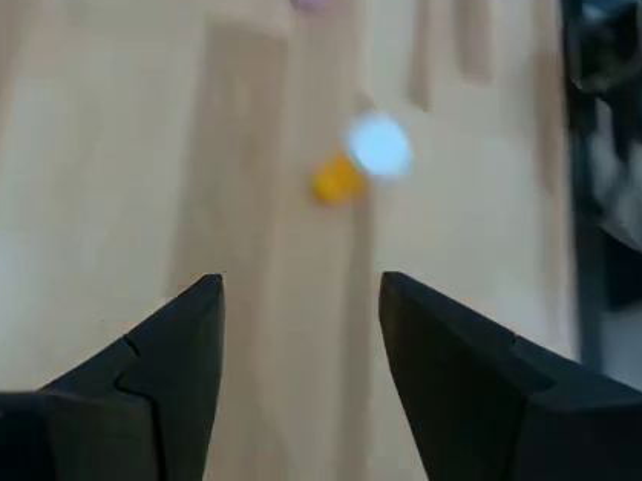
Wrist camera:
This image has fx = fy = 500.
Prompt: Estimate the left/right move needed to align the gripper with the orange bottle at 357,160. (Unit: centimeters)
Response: About 3.4 centimeters right, I think.

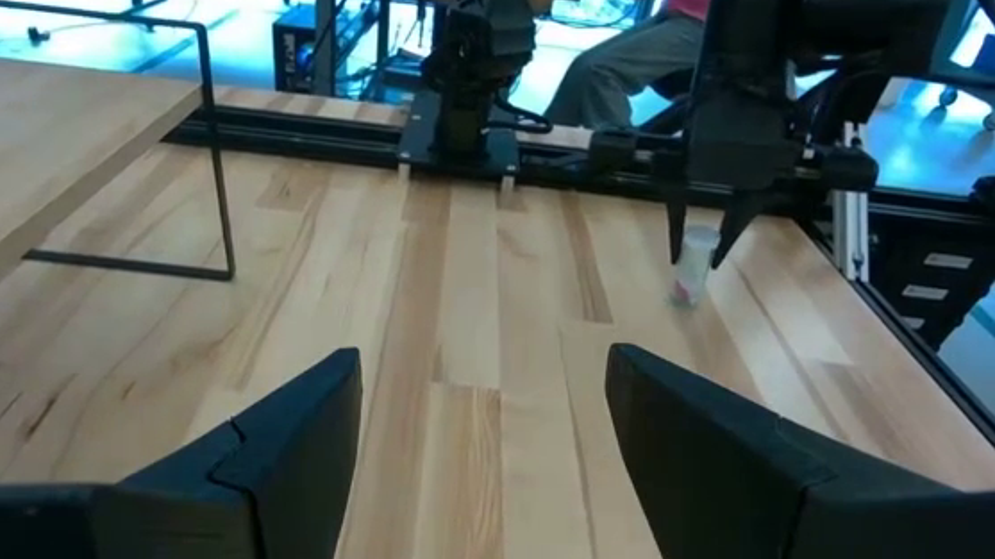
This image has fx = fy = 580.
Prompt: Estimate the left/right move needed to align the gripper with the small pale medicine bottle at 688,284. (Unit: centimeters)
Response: About 19.3 centimeters right, I think.

